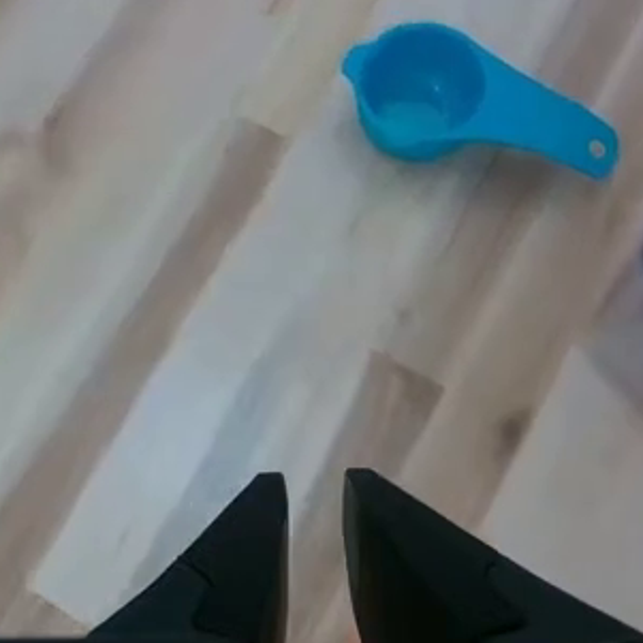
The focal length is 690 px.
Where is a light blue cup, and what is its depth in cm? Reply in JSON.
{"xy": [426, 107], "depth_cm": 35.6}
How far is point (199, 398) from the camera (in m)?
0.349
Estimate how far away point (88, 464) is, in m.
0.347
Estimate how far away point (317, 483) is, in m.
0.335
